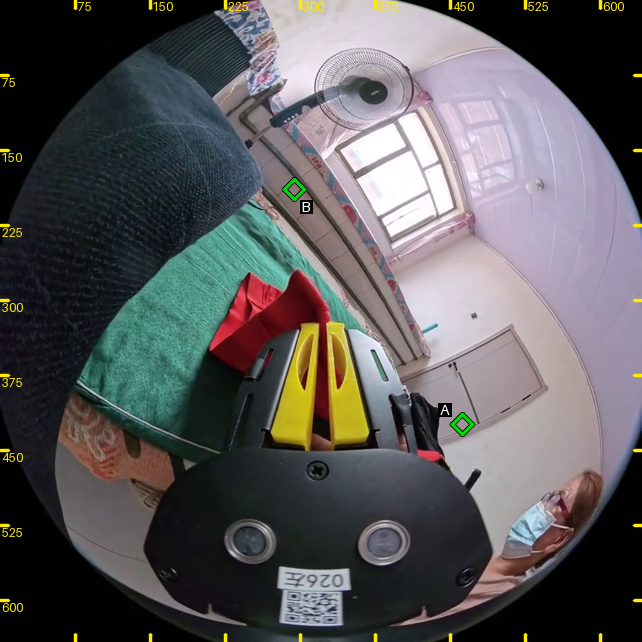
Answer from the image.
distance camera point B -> Its depth is about 1.50 m.
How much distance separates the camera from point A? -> It's 2.76 m away.
